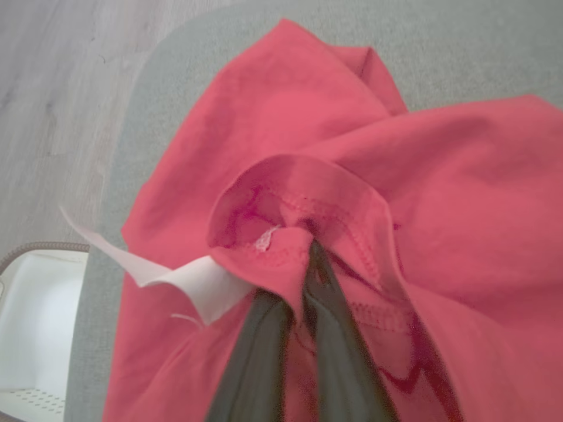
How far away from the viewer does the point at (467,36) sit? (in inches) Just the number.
6.9

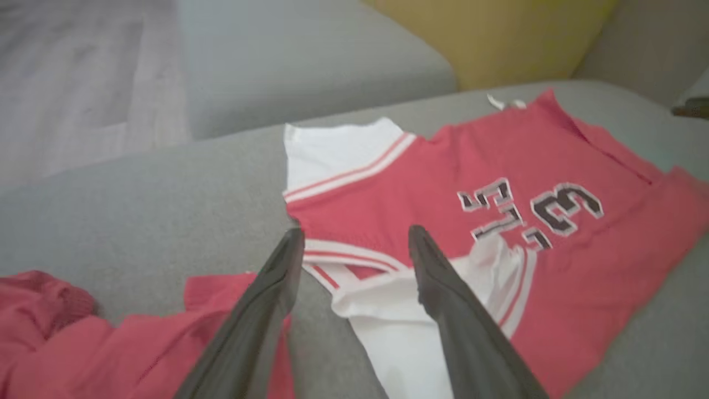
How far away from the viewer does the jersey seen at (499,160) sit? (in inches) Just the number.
11.2

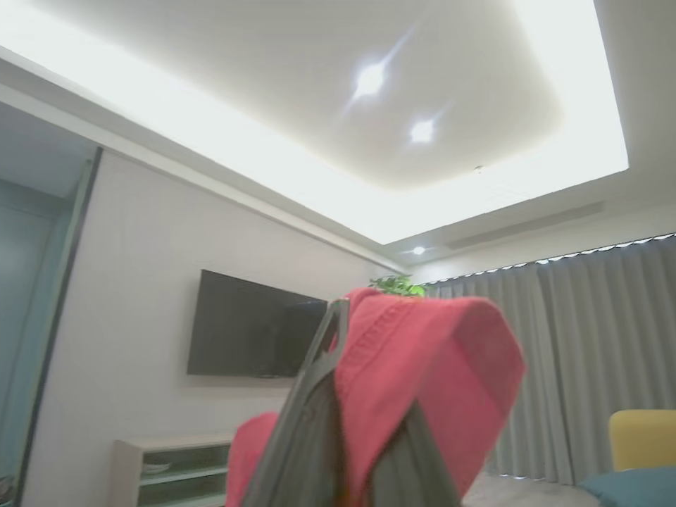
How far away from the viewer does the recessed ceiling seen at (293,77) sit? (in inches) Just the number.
84.6

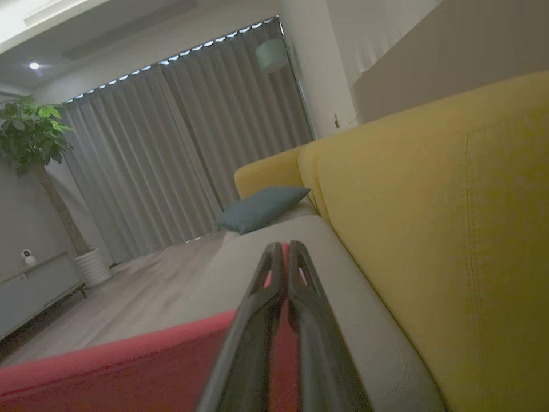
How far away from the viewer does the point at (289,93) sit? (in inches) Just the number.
133.5

